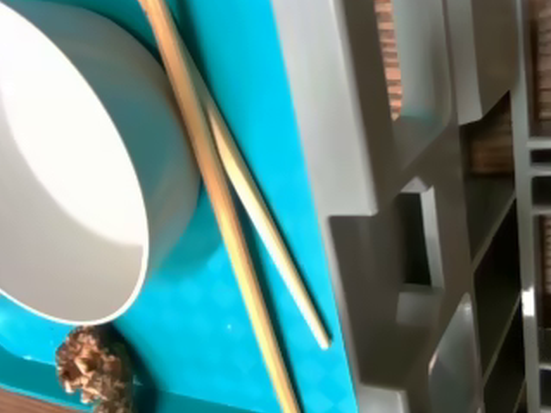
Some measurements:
How far does the camera sit from the point at column 61, row 289? [m] -> 0.23m
Based on this photo, what's the distance between the point at column 261, row 239 and the grey dish rack at column 363, row 192? [m] -> 0.15m
Check if the point at column 273, row 108 is closer to camera than the grey dish rack at column 363, row 192. Return a boolean. -> False
So how far away from us is the point at column 99, row 83 in this picture? [m] -> 0.16m
Range to the point at column 118, row 184? [m] -> 0.24m
Is it the point at column 261, row 239 or the point at column 225, row 341 that's closer to the camera? -> The point at column 261, row 239
Give me the depth of the point at column 424, row 242. [m] -> 0.09m
